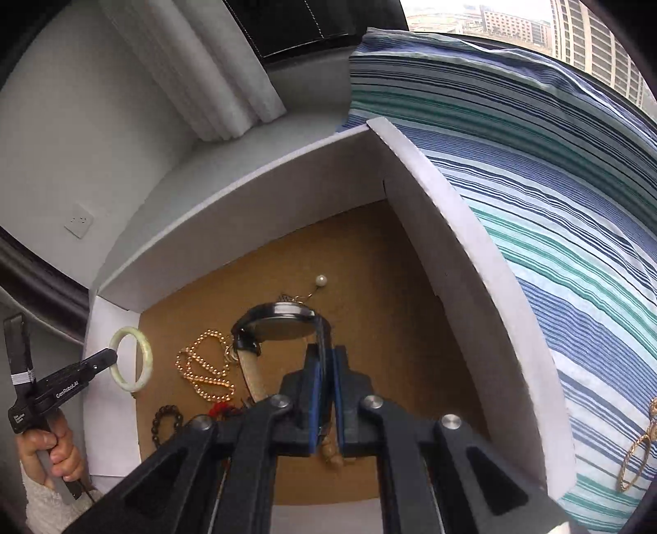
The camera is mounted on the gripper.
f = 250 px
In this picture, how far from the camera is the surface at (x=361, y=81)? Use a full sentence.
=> The camera is separated from the surface at (x=361, y=81) by 0.335 m.
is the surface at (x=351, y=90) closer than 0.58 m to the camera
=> Yes.
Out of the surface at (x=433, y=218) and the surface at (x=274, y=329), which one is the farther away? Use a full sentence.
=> Out of the surface at (x=433, y=218) and the surface at (x=274, y=329), the one further from the camera is the surface at (x=433, y=218).
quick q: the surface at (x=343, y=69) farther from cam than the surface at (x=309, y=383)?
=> Yes.
